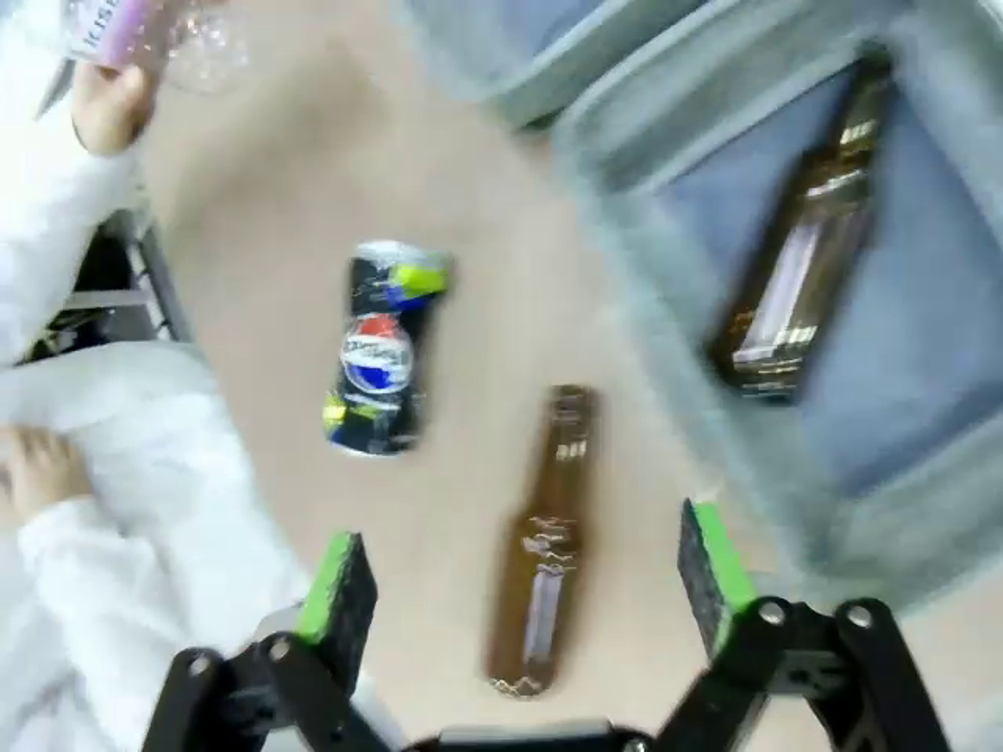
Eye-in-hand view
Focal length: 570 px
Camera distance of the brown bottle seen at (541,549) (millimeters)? 307 millimeters
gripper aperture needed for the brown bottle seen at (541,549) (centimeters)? 4.3 centimeters
